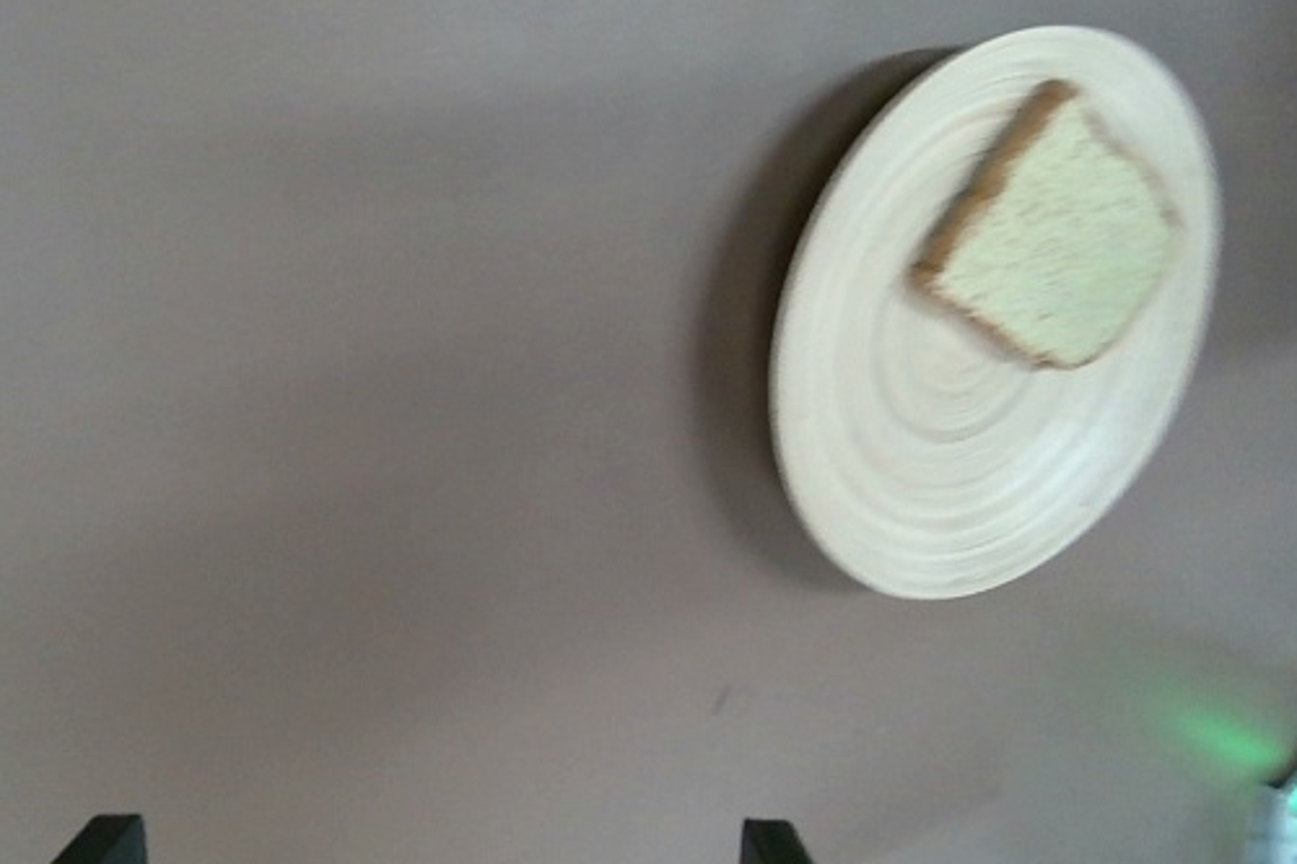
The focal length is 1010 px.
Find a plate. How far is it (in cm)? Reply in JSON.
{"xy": [916, 450], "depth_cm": 56.2}
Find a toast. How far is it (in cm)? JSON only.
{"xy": [1051, 232], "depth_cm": 51.9}
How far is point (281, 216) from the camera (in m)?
0.403
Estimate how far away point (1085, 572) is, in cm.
68.9
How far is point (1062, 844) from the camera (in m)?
0.783
